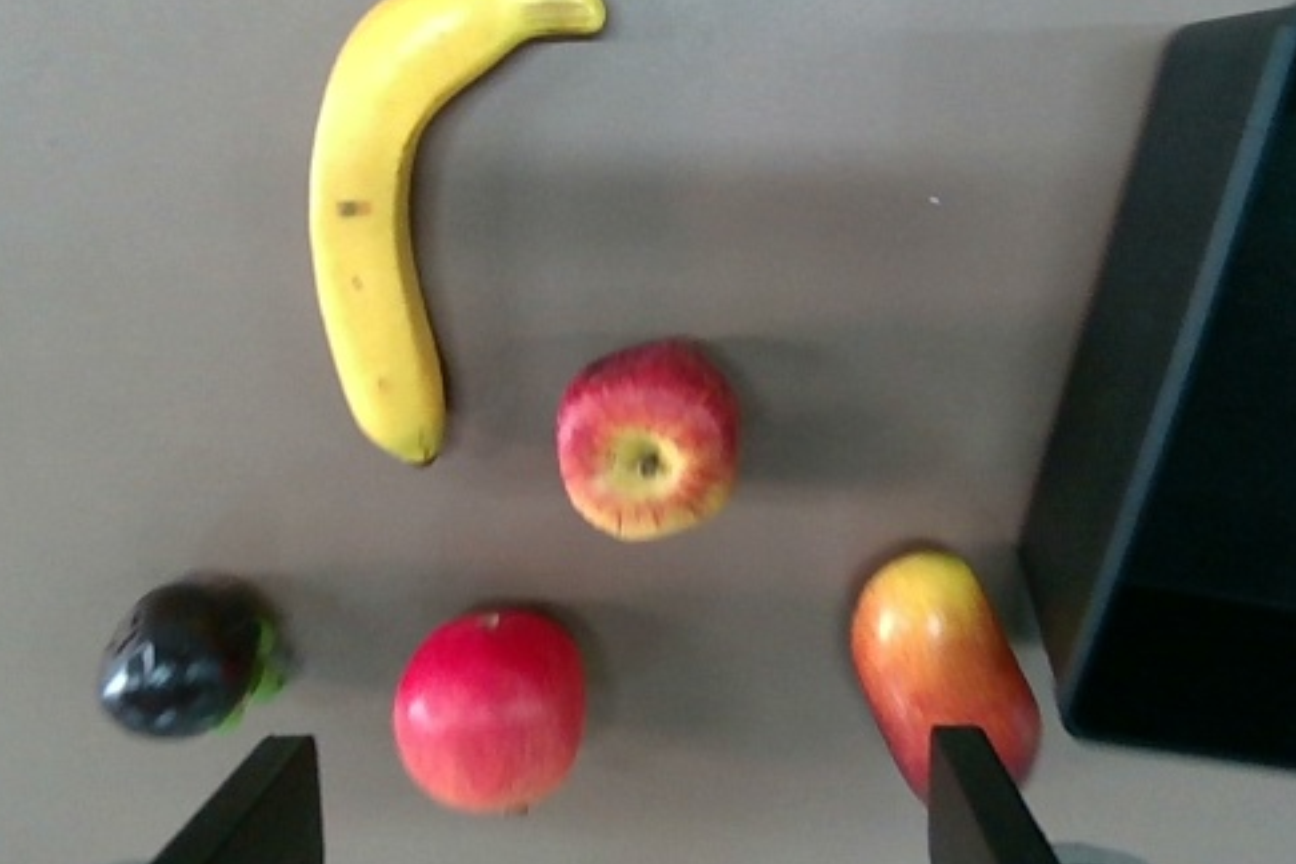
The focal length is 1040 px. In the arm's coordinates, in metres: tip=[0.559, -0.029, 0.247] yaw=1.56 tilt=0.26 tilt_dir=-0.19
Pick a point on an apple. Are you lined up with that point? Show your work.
Apple: pixel (649, 417)
Spot straight below the gripper: (698, 305)
Offset right in the picture ≈ -0.015 m
Offset up in the picture ≈ -0.023 m
Picture right, in the arm's axes = (cos(yaw), sin(yaw)) = (cos(1.56), sin(1.56)) = (0.011, 1.000)
Picture up, in the arm's axes = (-sin(yaw), cos(yaw)) = (-1.000, 0.011)
Move = offset right × picture right + offset up × picture up = -0.015 × (0.011, 1.000) + (-0.023) × (-1.000, 0.011) = (0.023, -0.015) m
Goal = tip + move = (0.559, -0.029) + (0.023, -0.015) = (0.582, -0.044) m
Length of the move = √(0.023² + (-0.015)²) = 0.027 m
Lined up (within 0.02 m)? 0.027 ≥ 0.02, so no
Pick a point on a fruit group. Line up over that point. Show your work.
Fruit group: pixel (929, 644)
Spot straight below the gripper: (698, 305)
Offset right in the picture ≈ 0.087 m
Offset up in the picture ≈ -0.120 m
Picture right, in the arm's axes = (cos(yaw), sin(yaw)) = (cos(1.56), sin(1.56)) = (0.011, 1.000)
Picture up, in the arm's axes = (-sin(yaw), cos(yaw)) = (-1.000, 0.011)
Move = offset right × picture right + offset up × picture up = 0.087 × (0.011, 1.000) + (-0.120) × (-1.000, 0.011) = (0.121, 0.086) m
Goal = tip + move = (0.559, -0.029) + (0.121, 0.086) = (0.680, 0.057) m
Length of the move = √(0.121² + 0.086²) = 0.148 m
Lined up to begin with (within 0.02 m)? 0.148 ≥ 0.02, so no
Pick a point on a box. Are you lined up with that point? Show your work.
Box: pixel (1284, 532)
Spot straight below the gripper: (698, 305)
Offset right in the picture ≈ 0.240 m
Offset up in the picture ≈ -0.099 m
Picture right, in the arm's axes = (cos(yaw), sin(yaw)) = (cos(1.56), sin(1.56)) = (0.011, 1.000)
Picture up, in the arm's axes = (-sin(yaw), cos(yaw)) = (-1.000, 0.011)
Move = offset right × picture right + offset up × picture up = 0.240 × (0.011, 1.000) + (-0.099) × (-1.000, 0.011) = (0.102, 0.239) m
Goal = tip + move = (0.559, -0.029) + (0.102, 0.239) = (0.661, 0.210) m
Length of the move = √(0.102² + 0.239²) = 0.260 m
Lined up (within 0.02 m)? 0.260 ≥ 0.02, so no
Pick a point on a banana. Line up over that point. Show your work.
Banana: pixel (441, 30)
Spot straight below the gripper: (698, 305)
Offset right in the picture ≈ -0.082 m
Offset up in the picture ≈ 0.105 m
Picture right, in the arm's axes = (cos(yaw), sin(yaw)) = (cos(1.56), sin(1.56)) = (0.011, 1.000)
Picture up, in the arm's axes = (-sin(yaw), cos(yaw)) = (-1.000, 0.011)
Move = offset right × picture right + offset up × picture up = -0.082 × (0.011, 1.000) + 0.105 × (-1.000, 0.011) = (-0.106, -0.081) m
Goal = tip + move = (0.559, -0.029) + (-0.106, -0.081) = (0.453, -0.110) m
Length of the move = √((-0.106)² + (-0.081)²) = 0.133 m
Lined up to begin with (within 0.02 m)? 0.133 ≥ 0.02, so no
